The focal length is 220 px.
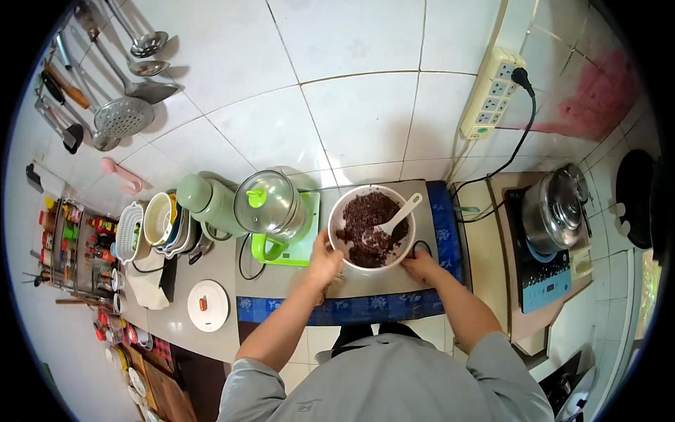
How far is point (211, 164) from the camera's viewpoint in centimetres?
55.1

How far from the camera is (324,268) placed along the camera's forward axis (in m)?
0.418

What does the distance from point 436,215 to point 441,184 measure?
0.115 m

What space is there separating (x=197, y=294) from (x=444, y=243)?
0.845m

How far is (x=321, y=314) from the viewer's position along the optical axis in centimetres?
58.6

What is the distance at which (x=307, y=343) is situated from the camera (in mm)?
1209

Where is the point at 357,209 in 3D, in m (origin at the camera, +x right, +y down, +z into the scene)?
(0.053, -0.004, 0.550)

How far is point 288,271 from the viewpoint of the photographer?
25.29 inches

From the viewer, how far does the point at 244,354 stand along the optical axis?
28.8 centimetres

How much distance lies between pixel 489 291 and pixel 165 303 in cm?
117.0

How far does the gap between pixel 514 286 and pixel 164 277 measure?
1.232m

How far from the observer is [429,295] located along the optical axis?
0.570 metres

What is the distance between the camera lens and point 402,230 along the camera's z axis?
53.1 cm

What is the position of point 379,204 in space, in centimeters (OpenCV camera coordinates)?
(10.8, -1.7, 53.5)

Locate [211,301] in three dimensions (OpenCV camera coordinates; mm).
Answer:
(-425, 307, 607)

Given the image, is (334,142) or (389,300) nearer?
(334,142)

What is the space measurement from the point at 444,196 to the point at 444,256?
19.7 centimetres

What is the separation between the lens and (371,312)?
56.7 cm

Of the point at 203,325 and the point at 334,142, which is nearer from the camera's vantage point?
the point at 334,142

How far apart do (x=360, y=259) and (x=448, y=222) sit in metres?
0.332
